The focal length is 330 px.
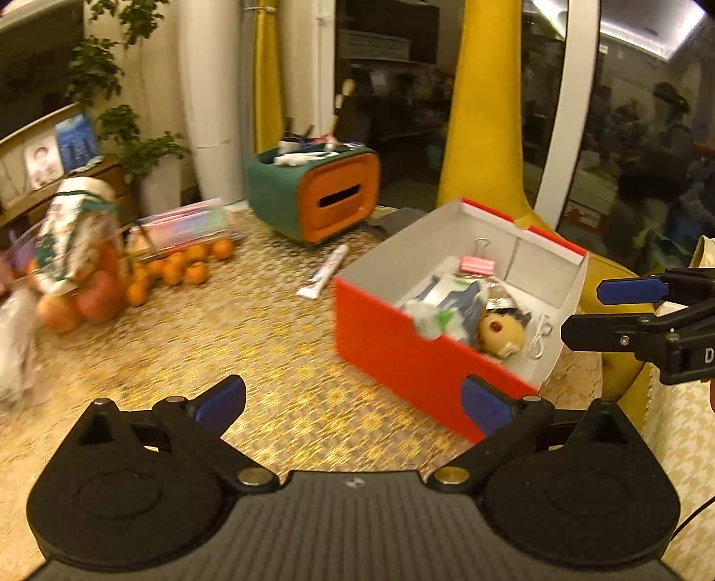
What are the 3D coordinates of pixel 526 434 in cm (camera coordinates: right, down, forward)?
(4.4, 3.5, 7.2)

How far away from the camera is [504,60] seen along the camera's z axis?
0.447m

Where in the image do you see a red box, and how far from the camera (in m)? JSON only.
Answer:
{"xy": [393, 353], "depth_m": 0.311}

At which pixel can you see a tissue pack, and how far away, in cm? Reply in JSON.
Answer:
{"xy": [452, 309], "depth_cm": 30.7}

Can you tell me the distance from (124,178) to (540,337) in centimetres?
165.1

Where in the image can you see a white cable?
(538, 341)

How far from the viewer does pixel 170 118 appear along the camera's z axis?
1374 millimetres

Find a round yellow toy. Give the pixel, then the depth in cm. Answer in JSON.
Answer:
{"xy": [501, 335], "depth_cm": 33.0}

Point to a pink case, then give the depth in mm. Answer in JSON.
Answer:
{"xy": [183, 224], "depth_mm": 524}

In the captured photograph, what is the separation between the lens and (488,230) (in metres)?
0.470

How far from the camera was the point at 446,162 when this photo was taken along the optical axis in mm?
633

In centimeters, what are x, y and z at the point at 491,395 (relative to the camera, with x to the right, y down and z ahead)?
(4.8, 3.4, 10.7)

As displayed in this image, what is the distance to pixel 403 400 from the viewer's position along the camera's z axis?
339mm

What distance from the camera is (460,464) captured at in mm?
63

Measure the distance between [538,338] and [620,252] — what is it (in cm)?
122.6

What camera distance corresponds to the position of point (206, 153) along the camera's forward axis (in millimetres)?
1463

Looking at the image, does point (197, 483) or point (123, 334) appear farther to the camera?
point (123, 334)

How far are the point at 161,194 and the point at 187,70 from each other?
25.33 inches

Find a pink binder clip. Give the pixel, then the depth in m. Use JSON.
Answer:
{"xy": [478, 265], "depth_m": 0.476}

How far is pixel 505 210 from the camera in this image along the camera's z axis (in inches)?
23.75

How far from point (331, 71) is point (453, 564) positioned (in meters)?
1.686

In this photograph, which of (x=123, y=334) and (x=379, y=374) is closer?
(x=379, y=374)

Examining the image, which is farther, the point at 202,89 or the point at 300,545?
the point at 202,89
